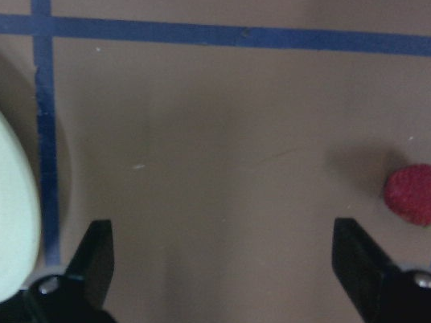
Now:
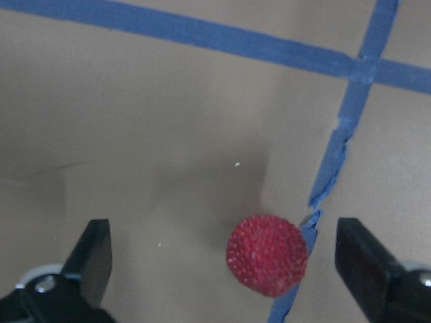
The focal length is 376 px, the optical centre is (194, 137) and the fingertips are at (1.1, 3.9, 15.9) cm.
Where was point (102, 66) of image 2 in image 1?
[313, 78]
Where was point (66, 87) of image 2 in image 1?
[286, 96]
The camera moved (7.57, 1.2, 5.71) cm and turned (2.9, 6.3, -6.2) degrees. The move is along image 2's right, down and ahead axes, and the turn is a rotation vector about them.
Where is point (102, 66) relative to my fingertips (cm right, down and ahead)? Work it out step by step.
In image 1: (313, 78)
Lens distortion: small
Corrected for the turn = (313, 78) rotated by (-2.9, -6.3, 6.2) degrees = (273, 109)
Shift in x = 273 - 102 = 171 px
Pixels from centre = 273 - 194 = 79 px
Depth = (focal length * move right - pixels from centre * move ahead) / shift = (376 * 7.57 - 79 * 5.71) / 171 = (2846.32 - 451.09) / 171 = 2395.23 / 171 = 14.0 cm
Right of the camera = (x - centre x) * depth / focal length = (102 - 194) * 14.0 / 376 = -3.4 cm
Down from the camera = (y - centre y) * depth / focal length = (66 - 137) * 14.0 / 376 = -2.6 cm
From the fingertips = (right, down, depth) - fingertips = (-3.4, -2.6, 14.0) - (1.1, 3.9, 15.9) = (-4.5, -6.5, -1.9) cm
Would closing now pinch that exact spot? no
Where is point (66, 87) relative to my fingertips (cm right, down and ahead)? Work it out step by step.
In image 1: (286, 96)
Lens distortion: small
Corrected for the turn = (286, 96) rotated by (-2.9, -6.3, 6.2) degrees = (246, 124)
Shift in x = 246 - 66 = 180 px
Pixels from centre = 246 - 194 = 52 px
Depth = (focal length * move right - pixels from centre * move ahead) / shift = (376 * 7.57 - 52 * 5.71) / 180 = (2846.32 - 296.92) / 180 = 2549.4 / 180 = 14.2 cm
Right of the camera = (x - centre x) * depth / focal length = (66 - 194) * 14.2 / 376 = -4.8 cm
Down from the camera = (y - centre y) * depth / focal length = (87 - 137) * 14.2 / 376 = -1.9 cm
From the fingertips = (right, down, depth) - fingertips = (-4.8, -1.9, 14.2) - (1.1, 3.9, 15.9) = (-5.9, -5.8, -1.7) cm
Would closing now pinch that exact spot? no
